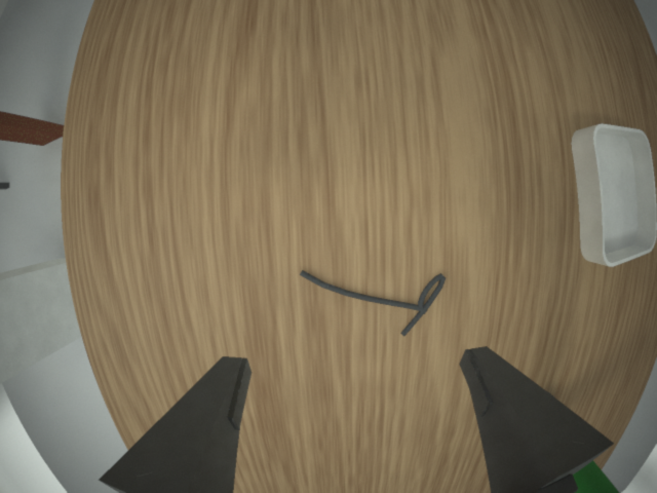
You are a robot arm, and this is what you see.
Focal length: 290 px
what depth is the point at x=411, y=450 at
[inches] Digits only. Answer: 11.0
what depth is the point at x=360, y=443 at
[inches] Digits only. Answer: 11.0
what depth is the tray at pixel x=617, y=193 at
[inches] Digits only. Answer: 8.9
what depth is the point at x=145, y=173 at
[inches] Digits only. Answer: 9.7
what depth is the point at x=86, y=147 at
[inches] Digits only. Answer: 9.6
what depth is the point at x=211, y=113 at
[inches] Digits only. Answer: 9.3
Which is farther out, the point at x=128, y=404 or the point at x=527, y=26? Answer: point at x=128, y=404
